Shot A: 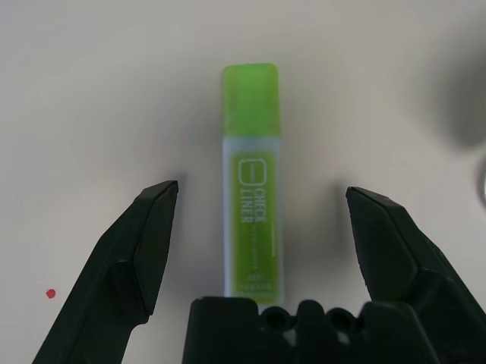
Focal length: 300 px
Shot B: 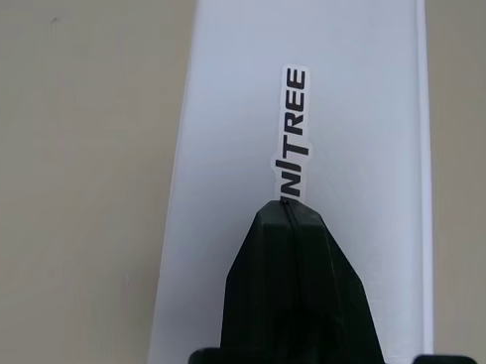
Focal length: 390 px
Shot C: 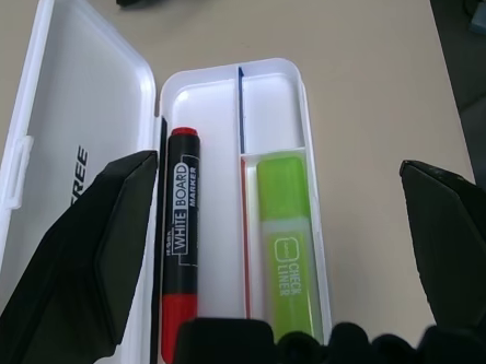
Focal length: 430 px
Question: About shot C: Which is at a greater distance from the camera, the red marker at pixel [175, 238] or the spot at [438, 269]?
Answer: I think the red marker at pixel [175, 238].

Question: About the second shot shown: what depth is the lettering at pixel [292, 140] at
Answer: About 0.132 m.

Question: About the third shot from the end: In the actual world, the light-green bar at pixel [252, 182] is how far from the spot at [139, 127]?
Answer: About 0.059 m apart.

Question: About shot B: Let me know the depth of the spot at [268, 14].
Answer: It's roughly 0.148 m from the lens.

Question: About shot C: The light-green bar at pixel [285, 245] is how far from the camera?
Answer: About 0.214 m from the camera.

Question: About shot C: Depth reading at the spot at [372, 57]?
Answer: 0.262 m, roughly.

